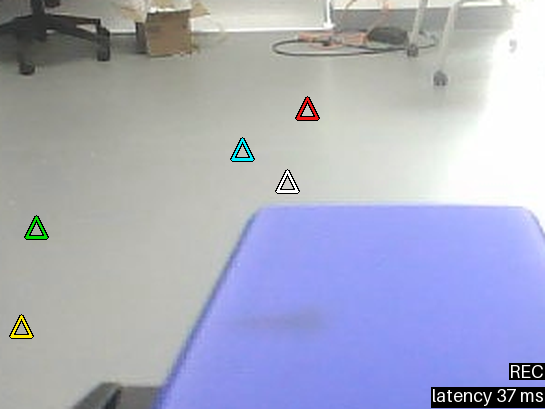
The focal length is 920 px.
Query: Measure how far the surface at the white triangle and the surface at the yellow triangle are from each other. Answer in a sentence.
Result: The real-world distance between the surface at the white triangle and the surface at the yellow triangle is approximately 0.96 m.
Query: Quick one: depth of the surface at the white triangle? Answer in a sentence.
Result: Relative to the camera, the surface at the white triangle sits at a depth of 2.76 m.
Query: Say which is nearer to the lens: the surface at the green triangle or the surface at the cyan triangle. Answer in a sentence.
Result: Comparing the surface at the green triangle and the surface at the cyan triangle, the smaller distance from the camera belongs to the surface at the green triangle.
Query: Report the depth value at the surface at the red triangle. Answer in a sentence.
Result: The surface at the red triangle has a depth from the camera of 3.34 m.
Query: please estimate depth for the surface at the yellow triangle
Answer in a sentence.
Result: Relative to the camera, the surface at the yellow triangle sits at a depth of 2.07 m.
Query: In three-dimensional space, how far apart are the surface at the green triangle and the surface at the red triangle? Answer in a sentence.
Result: The surface at the red triangle lies at a distance from the surface at the green triangle of about 1.18 m.
